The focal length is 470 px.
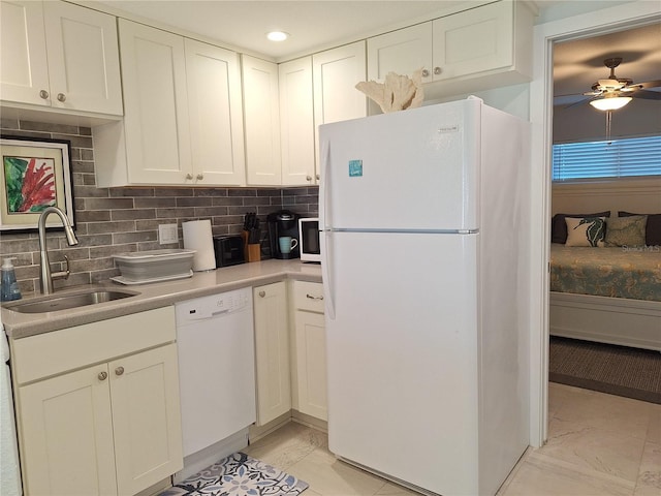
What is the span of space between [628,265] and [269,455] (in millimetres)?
3177

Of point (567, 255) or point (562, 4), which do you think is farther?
point (567, 255)

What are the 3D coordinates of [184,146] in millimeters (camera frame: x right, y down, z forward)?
(-785, -546, 2533)

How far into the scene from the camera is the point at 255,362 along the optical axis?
100 inches

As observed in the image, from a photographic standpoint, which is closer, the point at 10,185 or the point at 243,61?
the point at 10,185

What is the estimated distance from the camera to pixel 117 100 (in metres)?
2.24

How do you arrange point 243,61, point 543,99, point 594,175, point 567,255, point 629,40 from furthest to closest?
point 594,175 > point 567,255 > point 629,40 > point 243,61 > point 543,99

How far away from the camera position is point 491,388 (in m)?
2.00

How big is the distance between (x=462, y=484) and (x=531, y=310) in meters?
0.96

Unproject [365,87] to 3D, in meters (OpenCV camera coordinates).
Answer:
(0.17, -0.79, 2.31)

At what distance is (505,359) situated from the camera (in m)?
2.14

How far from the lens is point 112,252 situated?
2551 mm

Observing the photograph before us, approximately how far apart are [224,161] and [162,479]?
168cm

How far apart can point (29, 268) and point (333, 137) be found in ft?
5.08

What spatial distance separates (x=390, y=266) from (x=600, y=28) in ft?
4.89

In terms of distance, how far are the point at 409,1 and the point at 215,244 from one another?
1728 mm

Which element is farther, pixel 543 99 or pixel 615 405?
pixel 615 405

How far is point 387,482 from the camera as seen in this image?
224 cm

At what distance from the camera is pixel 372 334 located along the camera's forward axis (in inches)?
84.2

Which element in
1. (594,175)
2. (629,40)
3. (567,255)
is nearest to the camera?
(629,40)

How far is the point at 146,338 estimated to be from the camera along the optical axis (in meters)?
2.01

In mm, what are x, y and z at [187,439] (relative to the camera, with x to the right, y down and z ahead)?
(-671, 899, 2213)

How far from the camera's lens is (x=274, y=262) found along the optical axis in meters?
3.10
